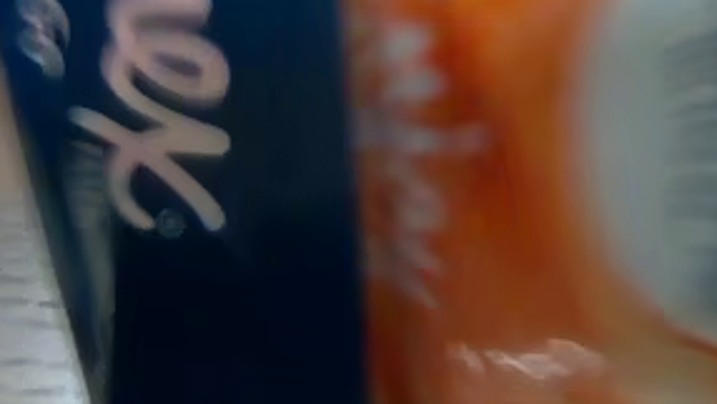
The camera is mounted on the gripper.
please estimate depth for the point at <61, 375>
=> 14.4 cm
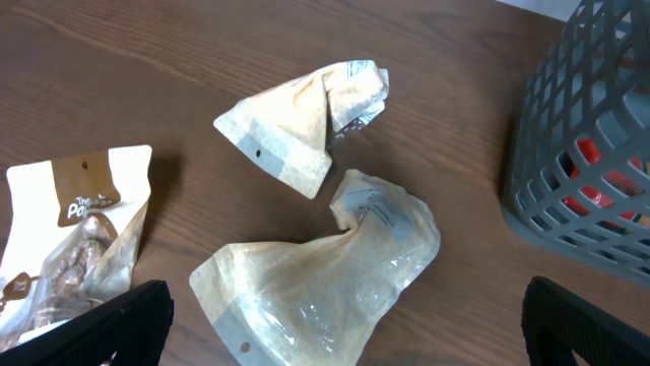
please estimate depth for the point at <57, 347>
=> 6.1 cm
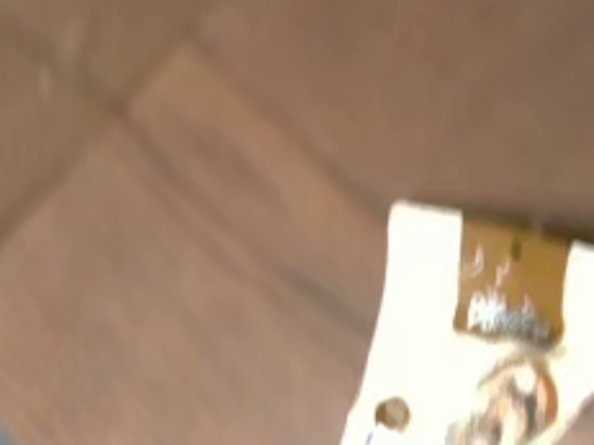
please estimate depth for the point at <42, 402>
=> 54.6 cm
